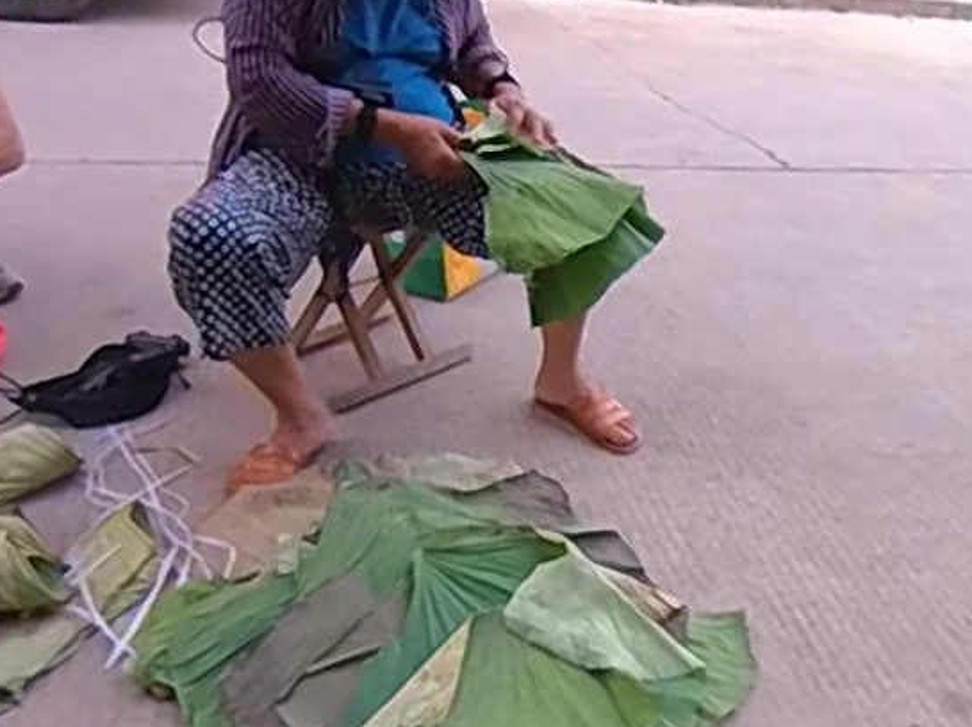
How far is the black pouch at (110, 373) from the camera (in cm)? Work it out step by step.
Endpoints: (28, 413), (181, 336)
Actual span ≈ 28.7 cm
Apparent span = √((181 - 28)² + (413 - 336)²) = 171 px
Focal length ≈ 1070 px
Distance = focal length × actual span / apparent span = 1070 × 28.7 / 171 = 179.6 cm
